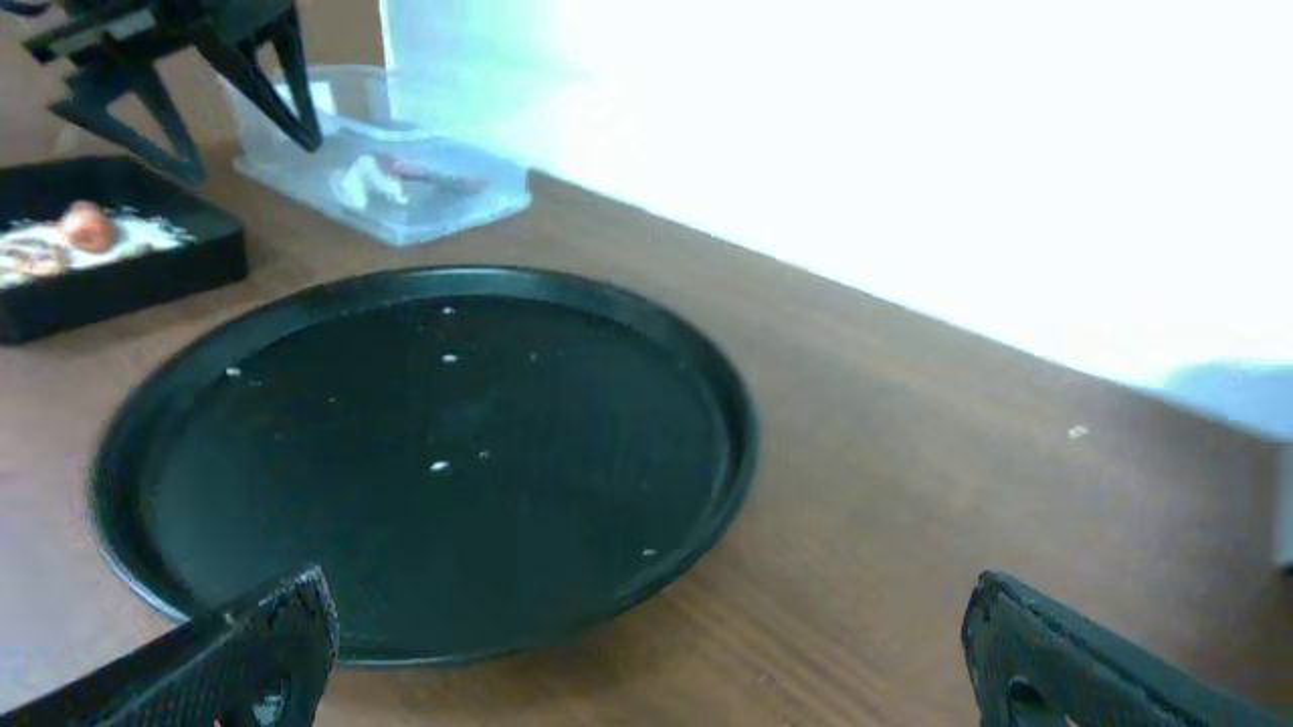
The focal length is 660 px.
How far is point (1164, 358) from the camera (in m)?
0.497
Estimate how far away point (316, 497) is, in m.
0.344
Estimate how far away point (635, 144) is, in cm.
74.8
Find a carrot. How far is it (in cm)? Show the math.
Pixel: (87, 225)
Edge pixels: (69, 210), (107, 248)
Size in the image = √((107 - 69)² + (248 - 210)²) = 54 px
True size ≈ 4.2 cm
Depth = focal length · true size / size in the image = 660 · 4.2 / 54 = 51.3 cm
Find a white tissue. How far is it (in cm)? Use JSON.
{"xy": [368, 184], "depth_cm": 64.6}
